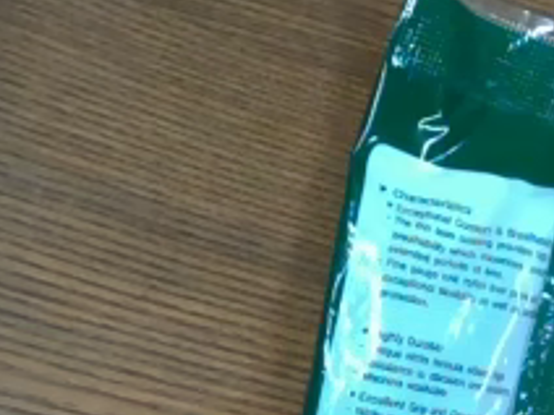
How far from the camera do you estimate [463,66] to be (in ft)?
0.676

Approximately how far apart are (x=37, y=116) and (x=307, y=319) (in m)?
0.078

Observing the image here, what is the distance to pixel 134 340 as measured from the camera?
0.199 m

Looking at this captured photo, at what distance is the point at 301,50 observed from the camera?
21.3cm

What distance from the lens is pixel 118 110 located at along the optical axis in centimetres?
20.3

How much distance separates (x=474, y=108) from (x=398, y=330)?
0.186ft

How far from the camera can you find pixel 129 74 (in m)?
0.204

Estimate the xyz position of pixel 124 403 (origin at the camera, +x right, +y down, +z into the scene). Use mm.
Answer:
(-35, 46, 197)

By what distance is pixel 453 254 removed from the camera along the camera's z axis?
199 millimetres

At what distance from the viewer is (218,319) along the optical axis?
203 millimetres

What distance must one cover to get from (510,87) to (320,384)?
0.086m

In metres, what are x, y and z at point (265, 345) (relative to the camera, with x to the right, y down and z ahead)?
(-0.003, 0.034, 0.204)

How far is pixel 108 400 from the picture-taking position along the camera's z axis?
7.72 inches

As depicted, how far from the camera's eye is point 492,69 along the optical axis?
207mm

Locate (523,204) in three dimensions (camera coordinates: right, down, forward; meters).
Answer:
(0.060, 0.000, 0.205)

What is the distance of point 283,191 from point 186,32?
0.044 metres

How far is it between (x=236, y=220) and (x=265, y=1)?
0.054 m

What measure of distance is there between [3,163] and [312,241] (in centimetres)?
7.3
